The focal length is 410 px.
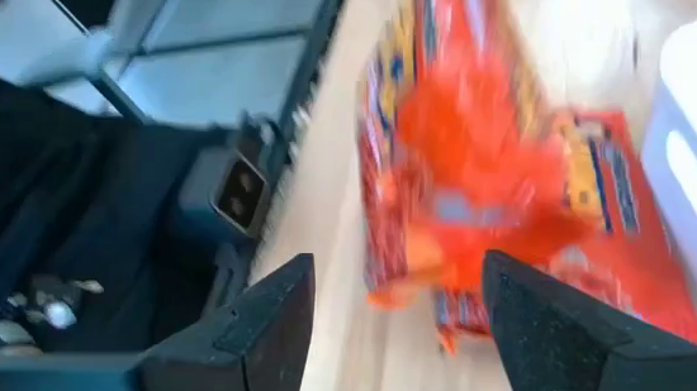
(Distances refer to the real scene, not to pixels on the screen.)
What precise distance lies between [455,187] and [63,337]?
50.0 centimetres

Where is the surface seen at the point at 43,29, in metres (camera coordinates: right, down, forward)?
(-1.238, -0.674, 1.698)

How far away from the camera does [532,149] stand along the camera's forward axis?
0.431ft

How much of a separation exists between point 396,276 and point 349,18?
302mm

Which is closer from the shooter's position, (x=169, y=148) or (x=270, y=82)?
(x=169, y=148)

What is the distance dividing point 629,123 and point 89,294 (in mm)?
556

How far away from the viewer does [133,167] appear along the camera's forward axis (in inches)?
21.43

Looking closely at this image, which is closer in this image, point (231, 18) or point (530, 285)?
point (530, 285)

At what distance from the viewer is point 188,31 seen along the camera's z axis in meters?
2.004

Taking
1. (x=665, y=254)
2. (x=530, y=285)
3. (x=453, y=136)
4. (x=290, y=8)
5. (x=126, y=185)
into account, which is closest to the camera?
(x=530, y=285)

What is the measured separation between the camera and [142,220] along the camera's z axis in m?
0.513

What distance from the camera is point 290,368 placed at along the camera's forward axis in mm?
80

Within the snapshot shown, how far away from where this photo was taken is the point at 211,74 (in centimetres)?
175.6

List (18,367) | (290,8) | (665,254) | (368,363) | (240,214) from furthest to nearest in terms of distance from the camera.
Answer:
(290,8) > (240,214) > (368,363) > (665,254) > (18,367)

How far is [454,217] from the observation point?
14.2cm

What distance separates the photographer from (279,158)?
0.314 metres

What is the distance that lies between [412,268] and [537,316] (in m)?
0.075

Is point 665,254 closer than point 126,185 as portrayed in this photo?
Yes

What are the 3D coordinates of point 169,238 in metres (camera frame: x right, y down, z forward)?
(-0.227, 0.055, 0.522)

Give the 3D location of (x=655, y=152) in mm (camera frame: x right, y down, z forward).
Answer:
(142, -20, 187)

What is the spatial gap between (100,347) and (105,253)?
0.112 metres

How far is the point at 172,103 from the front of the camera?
5.695 feet

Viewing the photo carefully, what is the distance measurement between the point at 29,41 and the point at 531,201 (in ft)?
6.878
